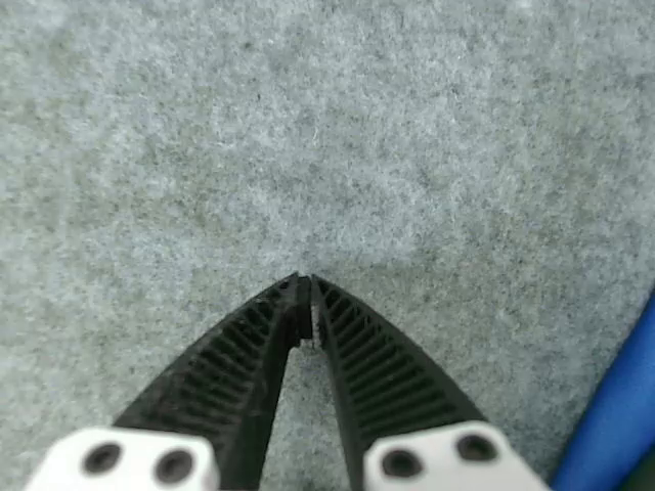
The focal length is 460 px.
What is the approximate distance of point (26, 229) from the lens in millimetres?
128

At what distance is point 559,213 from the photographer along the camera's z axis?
5.74 inches

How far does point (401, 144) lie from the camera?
0.457 feet

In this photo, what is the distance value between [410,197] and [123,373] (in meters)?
0.10

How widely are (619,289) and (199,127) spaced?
5.48 inches

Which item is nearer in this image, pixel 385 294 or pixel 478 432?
pixel 478 432

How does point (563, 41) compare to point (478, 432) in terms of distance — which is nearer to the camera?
point (478, 432)

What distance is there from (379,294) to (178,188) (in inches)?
2.60

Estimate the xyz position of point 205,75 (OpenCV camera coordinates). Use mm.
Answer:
(-33, -46, 133)

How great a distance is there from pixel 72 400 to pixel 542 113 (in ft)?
0.53

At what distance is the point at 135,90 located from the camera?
0.13 meters

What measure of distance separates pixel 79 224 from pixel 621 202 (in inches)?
6.44

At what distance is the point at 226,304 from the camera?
5.27 inches

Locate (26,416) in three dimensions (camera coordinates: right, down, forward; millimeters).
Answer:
(-82, 49, 128)

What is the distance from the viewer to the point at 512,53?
14.3cm

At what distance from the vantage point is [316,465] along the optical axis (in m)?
0.14

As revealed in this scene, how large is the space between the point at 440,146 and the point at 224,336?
0.09m

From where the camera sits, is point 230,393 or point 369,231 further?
point 369,231

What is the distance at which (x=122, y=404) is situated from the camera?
131 millimetres

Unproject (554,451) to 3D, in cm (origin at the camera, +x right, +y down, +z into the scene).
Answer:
(7.3, 6.7, 14.6)

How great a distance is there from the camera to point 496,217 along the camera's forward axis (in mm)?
143
